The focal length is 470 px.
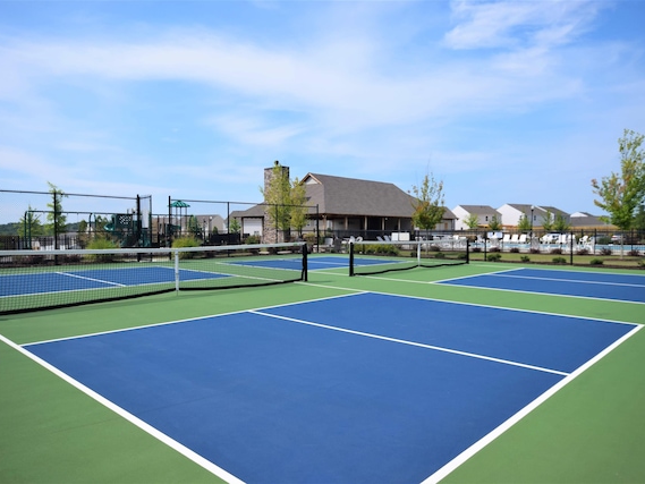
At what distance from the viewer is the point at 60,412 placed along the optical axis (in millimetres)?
4362

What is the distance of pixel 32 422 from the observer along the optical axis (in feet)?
13.6

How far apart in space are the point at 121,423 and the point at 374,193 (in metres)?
48.1

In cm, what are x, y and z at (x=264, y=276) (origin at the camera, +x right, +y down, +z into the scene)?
(-202, 119, 1624)

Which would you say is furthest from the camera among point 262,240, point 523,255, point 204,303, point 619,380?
point 262,240

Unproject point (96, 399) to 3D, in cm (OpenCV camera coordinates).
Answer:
(-227, 158, 467)

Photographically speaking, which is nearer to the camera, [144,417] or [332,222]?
[144,417]

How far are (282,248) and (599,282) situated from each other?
1963cm

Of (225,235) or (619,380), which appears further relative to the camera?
(225,235)

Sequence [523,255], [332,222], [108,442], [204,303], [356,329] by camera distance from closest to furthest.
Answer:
[108,442] → [356,329] → [204,303] → [523,255] → [332,222]

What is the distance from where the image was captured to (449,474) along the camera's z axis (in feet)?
10.7

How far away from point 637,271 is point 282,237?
2256 cm

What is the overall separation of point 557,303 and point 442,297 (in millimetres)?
2564

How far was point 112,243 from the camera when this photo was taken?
77.6ft

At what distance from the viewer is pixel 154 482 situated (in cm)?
317

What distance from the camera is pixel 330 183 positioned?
4669 cm

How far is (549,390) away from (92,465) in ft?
14.5

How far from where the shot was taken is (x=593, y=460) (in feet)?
11.5

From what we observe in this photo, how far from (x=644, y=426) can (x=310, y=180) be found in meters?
43.5

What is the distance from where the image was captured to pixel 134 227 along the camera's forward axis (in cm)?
2509

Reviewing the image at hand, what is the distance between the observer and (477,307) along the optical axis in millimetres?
10106

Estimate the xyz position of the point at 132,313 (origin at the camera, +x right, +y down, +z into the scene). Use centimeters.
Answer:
(-381, 143, 930)

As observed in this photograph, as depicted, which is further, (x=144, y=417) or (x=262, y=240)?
(x=262, y=240)
